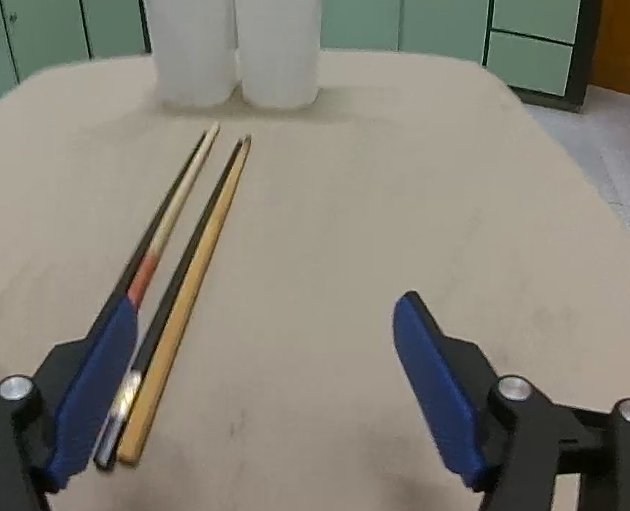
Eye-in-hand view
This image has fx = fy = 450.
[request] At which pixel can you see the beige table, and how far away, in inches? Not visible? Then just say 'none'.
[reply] 338,223, 9.7 in
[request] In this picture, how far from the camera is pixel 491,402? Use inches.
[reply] 3.1
